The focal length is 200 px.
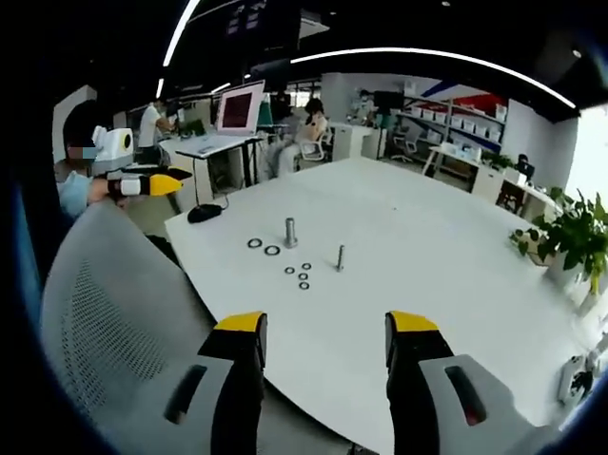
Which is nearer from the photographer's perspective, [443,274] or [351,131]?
[443,274]

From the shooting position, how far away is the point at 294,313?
0.308m

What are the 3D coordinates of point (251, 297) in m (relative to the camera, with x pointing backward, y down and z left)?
(-0.333, 0.124, 0.094)

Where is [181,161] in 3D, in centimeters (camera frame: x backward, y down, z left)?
(-169.9, -67.1, 127.1)

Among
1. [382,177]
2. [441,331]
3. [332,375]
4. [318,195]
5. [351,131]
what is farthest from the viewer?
[351,131]

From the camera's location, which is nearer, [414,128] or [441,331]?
[441,331]

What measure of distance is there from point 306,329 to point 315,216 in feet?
1.142

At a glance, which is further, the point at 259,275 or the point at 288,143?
the point at 288,143

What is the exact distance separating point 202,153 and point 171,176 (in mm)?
389

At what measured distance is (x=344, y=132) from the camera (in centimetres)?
343.3

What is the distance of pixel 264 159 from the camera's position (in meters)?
2.368

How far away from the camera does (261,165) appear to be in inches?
94.13

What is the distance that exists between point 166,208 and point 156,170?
2480mm

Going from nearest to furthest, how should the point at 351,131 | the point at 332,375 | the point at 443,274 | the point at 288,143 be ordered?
1. the point at 332,375
2. the point at 443,274
3. the point at 288,143
4. the point at 351,131

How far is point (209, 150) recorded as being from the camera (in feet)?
2.071

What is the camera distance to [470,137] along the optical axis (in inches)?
130.59

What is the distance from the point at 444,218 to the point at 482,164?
2733mm

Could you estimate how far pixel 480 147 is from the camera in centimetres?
318.1

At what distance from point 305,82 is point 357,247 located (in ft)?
23.377

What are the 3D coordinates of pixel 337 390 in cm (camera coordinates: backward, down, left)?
(-19.6, 21.6, -3.9)

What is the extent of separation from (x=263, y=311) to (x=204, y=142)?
0.792 m

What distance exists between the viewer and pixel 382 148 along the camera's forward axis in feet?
12.996

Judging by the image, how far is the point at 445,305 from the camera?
0.295 m
